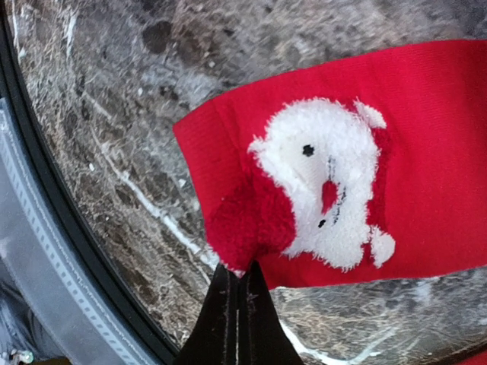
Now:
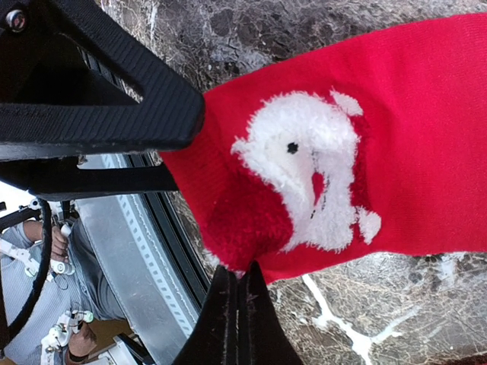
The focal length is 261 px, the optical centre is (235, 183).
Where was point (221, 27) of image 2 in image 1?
[155, 43]
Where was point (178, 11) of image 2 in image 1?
[101, 22]
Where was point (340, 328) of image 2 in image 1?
[315, 358]
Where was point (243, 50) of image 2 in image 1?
[183, 72]
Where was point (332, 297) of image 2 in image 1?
[304, 333]
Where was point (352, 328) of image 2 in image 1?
[328, 356]
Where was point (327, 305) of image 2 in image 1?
[299, 340]
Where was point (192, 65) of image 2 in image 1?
[117, 89]
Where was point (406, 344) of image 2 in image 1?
[385, 359]
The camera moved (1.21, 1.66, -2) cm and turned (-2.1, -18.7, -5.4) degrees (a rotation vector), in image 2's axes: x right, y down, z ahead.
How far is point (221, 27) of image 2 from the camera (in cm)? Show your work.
Same point in image 1: (155, 43)
Lens distortion: too large to triangulate
Depth by eye ≈ 12.3 cm
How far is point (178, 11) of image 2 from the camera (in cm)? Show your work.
Same point in image 1: (101, 22)
Lens distortion: too large to triangulate
Depth by eye ≈ 14.2 cm
